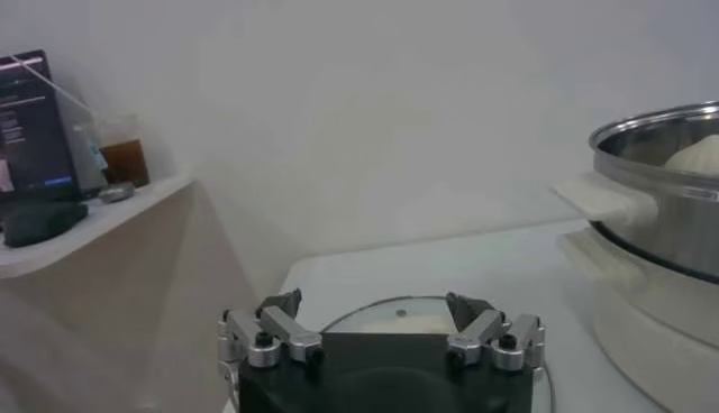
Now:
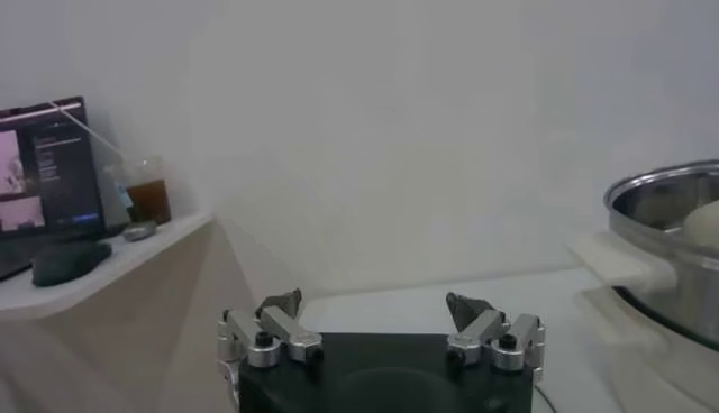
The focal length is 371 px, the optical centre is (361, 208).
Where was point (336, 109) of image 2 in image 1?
[317, 62]
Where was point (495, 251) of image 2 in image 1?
[480, 207]
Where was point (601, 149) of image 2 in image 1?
[585, 102]
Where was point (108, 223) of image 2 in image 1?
[82, 187]
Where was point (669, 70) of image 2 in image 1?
[655, 17]
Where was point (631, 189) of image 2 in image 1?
[617, 133]
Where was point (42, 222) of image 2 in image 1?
[11, 188]
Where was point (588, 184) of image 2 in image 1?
[571, 137]
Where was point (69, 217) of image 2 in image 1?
[40, 181]
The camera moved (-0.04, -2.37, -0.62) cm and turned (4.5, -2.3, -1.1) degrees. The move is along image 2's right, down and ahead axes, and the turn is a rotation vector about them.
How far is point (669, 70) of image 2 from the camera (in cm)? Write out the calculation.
Same point in image 1: (655, 17)
Lens distortion: small
With the camera's turn undone = (655, 17) rotated by (-4.5, 2.3, 1.1) degrees = (672, 53)
Parallax in y = 53 - 70 = -17 px
Pixels from centre = 53 - 208 = -155 px
Depth = (focal length · move down - pixels from centre · move ahead) / parallax = (371 · (-2.37) - (-155) · (-0.62)) / (-17) = (-879.27 - 96.1) / (-17) = -975.37 / (-17) = 57.4 cm
